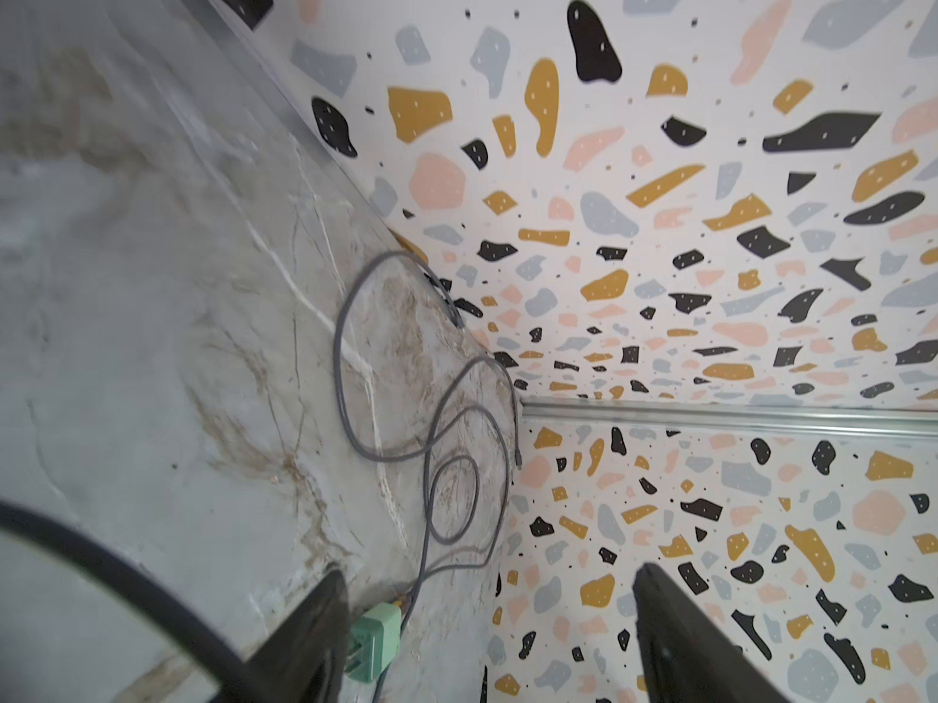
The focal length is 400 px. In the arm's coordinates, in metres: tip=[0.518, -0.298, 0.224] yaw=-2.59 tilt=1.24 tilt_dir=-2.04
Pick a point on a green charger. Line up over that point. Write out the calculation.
Green charger: at (376, 630)
Where the gripper would land: (50, 496)
Offset right in the image ≈ 0.188 m
Offset up in the image ≈ -0.146 m
Image right, in the arm's axes = (cos(yaw), sin(yaw)) = (cos(-2.59), sin(-2.59)) = (-0.852, -0.524)
Image up, in the arm's axes = (-sin(yaw), cos(yaw)) = (0.524, -0.852)
Move = offset right × image right + offset up × image up = 0.188 × (-0.852, -0.524) + (-0.146) × (0.524, -0.852) = (-0.237, 0.026) m
Goal = tip + move = (0.518, -0.298) + (-0.237, 0.026) = (0.281, -0.272) m
Distance to move = √((-0.237)² + 0.026²) = 0.238 m
Lined up already (within 0.02 m)? 0.238 ≥ 0.02, so no
